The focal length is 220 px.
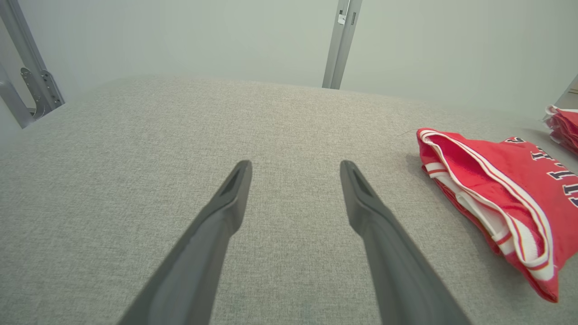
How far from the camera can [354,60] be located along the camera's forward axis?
2.520ft

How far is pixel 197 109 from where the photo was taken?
0.331 metres

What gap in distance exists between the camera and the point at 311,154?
27.0 centimetres

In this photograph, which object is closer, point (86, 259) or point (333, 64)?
point (86, 259)

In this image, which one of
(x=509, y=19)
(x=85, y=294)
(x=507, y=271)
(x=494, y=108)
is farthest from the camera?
(x=494, y=108)

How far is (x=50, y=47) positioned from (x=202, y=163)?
0.927 meters

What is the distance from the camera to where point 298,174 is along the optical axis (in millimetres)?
242

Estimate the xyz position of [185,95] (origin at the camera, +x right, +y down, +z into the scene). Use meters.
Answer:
(-0.178, -0.099, 0.369)

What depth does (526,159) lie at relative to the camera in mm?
240

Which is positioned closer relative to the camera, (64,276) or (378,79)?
(64,276)

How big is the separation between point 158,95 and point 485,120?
62.4 centimetres

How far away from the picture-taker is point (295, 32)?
0.697 meters

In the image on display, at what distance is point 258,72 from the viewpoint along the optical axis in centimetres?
77.0

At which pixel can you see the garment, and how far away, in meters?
(501, 190), 0.206 meters

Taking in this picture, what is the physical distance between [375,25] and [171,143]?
0.730 meters

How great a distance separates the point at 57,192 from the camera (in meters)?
0.194

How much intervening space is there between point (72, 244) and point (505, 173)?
0.409 m

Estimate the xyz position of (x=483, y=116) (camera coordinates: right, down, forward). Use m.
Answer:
(0.418, -0.080, 0.460)
